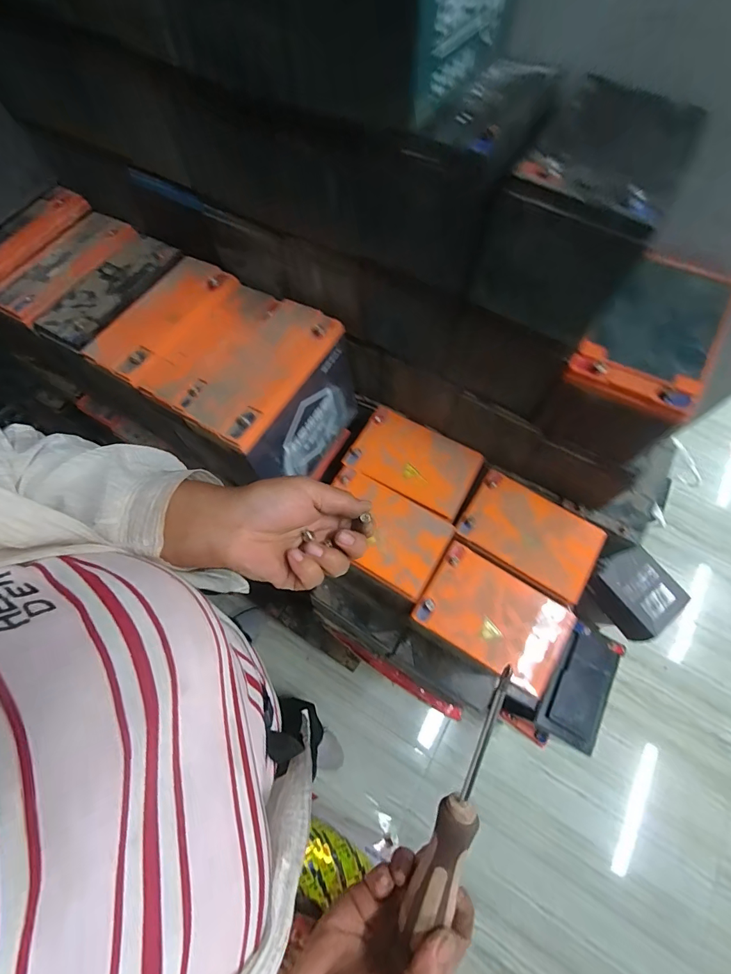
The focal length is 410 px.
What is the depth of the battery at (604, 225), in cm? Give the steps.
Edge pixels: (645, 90), (515, 323)
True size ≈ 20.5 cm
Size in pixels = sqrt((645 - 515)^2 + (323 - 90)^2) = 267 px
Depth = focal length * true size / size in pixels = 410 * 20.5 / 267 = 31.5 cm
